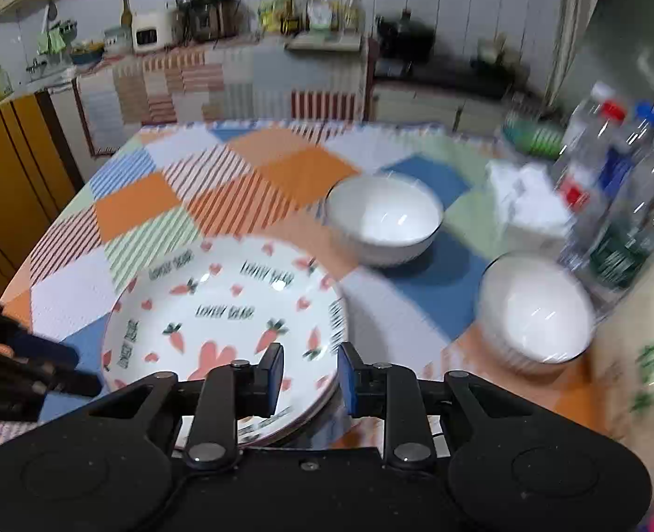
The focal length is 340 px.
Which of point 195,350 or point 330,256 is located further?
point 330,256

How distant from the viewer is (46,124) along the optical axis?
515 millimetres

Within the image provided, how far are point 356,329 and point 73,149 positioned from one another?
1.91 meters

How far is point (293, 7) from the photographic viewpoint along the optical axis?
1.25 m

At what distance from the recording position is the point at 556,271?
0.960 ft

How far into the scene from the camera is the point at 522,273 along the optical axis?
30.6 cm

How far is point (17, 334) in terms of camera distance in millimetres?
148

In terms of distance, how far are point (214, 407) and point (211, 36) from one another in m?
1.66

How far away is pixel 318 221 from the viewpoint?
42.6cm

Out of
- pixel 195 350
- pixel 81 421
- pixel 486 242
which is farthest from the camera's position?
pixel 486 242

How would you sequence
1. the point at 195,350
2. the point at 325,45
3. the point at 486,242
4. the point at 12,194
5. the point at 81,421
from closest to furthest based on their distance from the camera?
1. the point at 81,421
2. the point at 195,350
3. the point at 486,242
4. the point at 12,194
5. the point at 325,45

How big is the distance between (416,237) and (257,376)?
0.981 ft

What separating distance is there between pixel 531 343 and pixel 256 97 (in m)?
1.31

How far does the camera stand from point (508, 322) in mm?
308

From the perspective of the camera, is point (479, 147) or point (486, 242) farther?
point (479, 147)

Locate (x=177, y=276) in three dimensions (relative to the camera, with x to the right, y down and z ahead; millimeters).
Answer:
(-141, 9, 310)

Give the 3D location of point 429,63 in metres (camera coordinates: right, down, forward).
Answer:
(0.431, -0.833, 1.228)

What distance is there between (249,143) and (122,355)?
43.2 cm

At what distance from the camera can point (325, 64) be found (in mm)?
1147

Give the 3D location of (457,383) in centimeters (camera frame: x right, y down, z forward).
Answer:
(3.6, 3.1, 8.7)

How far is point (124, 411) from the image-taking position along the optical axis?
7.0cm

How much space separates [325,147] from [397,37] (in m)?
1.01

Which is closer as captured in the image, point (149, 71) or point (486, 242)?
point (486, 242)
